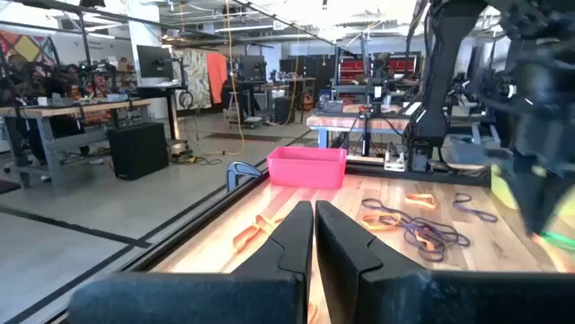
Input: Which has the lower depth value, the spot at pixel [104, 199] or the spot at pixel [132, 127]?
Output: The spot at pixel [104, 199], it seems.
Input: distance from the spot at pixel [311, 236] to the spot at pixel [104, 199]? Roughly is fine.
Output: That's roughly 3.3 meters.
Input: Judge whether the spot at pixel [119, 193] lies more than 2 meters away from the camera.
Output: yes
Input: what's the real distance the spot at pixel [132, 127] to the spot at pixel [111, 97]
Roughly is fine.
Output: My estimate is 0.4 meters.
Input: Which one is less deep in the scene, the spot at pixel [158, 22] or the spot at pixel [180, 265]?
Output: The spot at pixel [180, 265] is closer.
